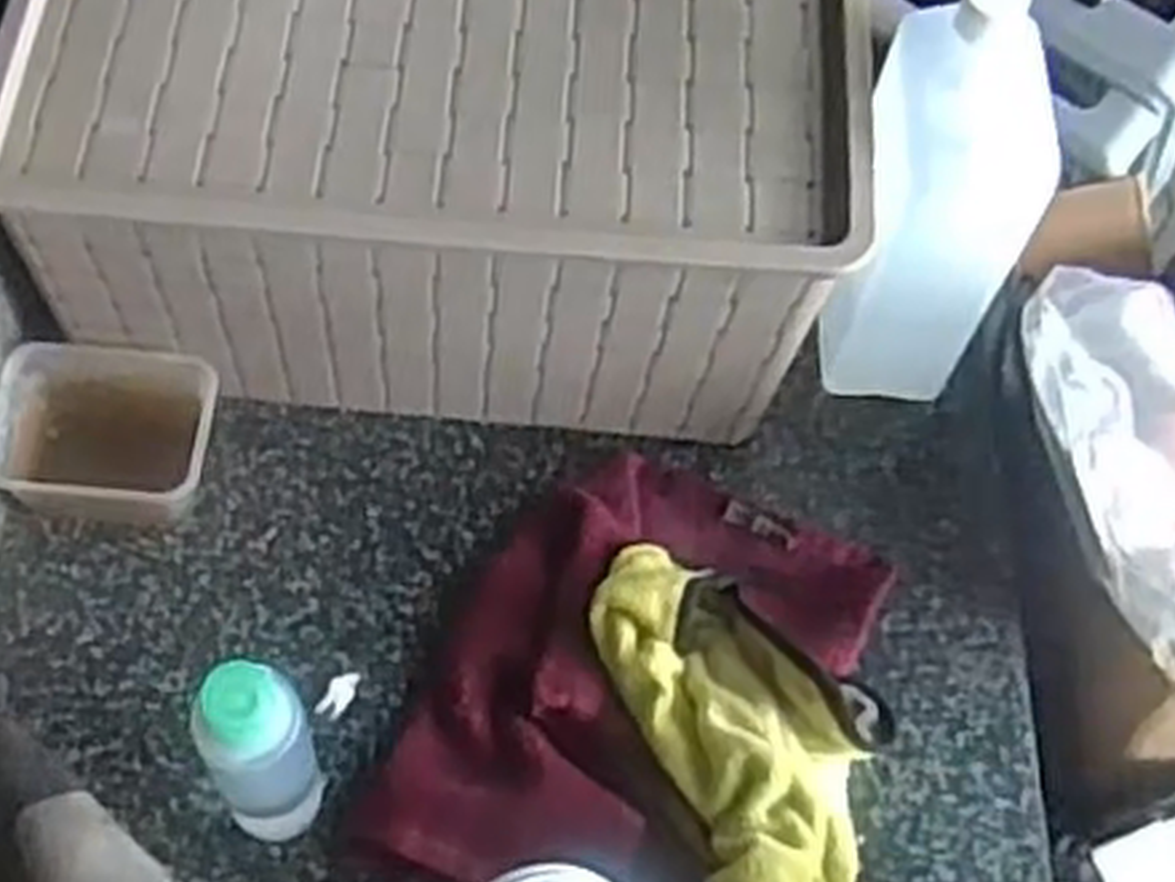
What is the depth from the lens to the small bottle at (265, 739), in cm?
63.0
